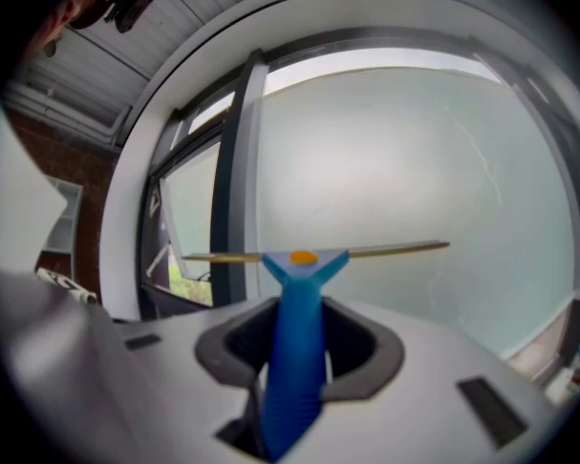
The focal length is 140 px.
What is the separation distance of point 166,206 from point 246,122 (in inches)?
34.69

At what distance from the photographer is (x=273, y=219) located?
0.445m

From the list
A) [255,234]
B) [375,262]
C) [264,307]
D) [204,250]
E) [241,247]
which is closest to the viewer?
[264,307]

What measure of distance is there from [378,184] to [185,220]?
38.29 inches

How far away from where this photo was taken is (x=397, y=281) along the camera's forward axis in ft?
0.947

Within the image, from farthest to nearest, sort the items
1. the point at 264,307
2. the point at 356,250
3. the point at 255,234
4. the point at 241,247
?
the point at 255,234 → the point at 241,247 → the point at 356,250 → the point at 264,307

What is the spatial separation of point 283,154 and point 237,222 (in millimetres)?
286

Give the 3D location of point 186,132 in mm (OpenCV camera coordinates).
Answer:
(-922, -869, 967)

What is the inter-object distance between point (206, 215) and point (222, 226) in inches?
16.01

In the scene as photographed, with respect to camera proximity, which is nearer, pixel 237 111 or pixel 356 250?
pixel 356 250

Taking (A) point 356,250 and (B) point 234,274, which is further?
(B) point 234,274

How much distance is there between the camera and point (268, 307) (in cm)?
8.5

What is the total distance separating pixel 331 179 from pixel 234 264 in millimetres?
356

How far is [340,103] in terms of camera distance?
1.326ft

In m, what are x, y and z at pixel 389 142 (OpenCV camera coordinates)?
(0.293, -0.267, 0.328)

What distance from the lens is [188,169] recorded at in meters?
0.789

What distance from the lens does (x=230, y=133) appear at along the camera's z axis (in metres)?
0.423

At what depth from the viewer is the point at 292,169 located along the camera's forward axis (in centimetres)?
44.2

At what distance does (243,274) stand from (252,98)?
0.724 metres

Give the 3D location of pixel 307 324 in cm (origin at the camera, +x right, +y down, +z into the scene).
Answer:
(1.0, 5.9, 8.2)

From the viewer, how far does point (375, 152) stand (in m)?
0.344

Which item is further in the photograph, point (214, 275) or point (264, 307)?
point (214, 275)

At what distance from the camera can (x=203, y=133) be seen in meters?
0.546
